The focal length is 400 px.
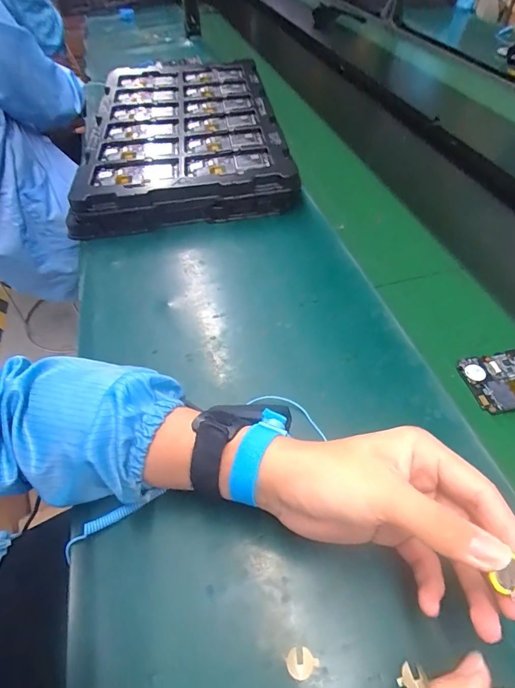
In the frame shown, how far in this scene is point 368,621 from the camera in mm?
281

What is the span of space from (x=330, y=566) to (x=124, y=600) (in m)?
0.156

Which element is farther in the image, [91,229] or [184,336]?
[91,229]

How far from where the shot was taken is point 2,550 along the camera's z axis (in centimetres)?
44.6

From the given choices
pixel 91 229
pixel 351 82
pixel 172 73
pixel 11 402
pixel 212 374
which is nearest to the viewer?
pixel 11 402

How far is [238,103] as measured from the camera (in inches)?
31.58

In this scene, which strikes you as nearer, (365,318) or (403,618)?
(403,618)

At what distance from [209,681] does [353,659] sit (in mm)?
97

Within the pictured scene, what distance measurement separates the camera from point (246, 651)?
27.5 centimetres

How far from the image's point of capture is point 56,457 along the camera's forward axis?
1.038 feet

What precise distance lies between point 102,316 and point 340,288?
11.49 inches

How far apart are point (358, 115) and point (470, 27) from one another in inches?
55.96

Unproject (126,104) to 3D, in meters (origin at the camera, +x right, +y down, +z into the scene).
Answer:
(-0.259, -0.473, 0.796)

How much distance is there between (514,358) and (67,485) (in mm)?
450

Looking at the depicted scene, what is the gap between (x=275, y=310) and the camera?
476 millimetres

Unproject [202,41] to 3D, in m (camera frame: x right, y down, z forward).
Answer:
(-0.178, -0.973, 1.295)

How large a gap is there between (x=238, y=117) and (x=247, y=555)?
74.5cm

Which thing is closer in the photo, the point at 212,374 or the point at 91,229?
the point at 212,374

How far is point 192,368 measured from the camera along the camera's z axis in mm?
429

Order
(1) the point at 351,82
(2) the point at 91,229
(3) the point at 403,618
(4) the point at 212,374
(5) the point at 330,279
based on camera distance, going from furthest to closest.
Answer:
(1) the point at 351,82 → (2) the point at 91,229 → (5) the point at 330,279 → (4) the point at 212,374 → (3) the point at 403,618

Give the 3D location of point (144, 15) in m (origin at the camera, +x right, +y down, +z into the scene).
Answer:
(-0.433, -1.254, 1.539)

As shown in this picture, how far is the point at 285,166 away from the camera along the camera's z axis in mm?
586

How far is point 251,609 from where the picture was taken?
29.0 cm
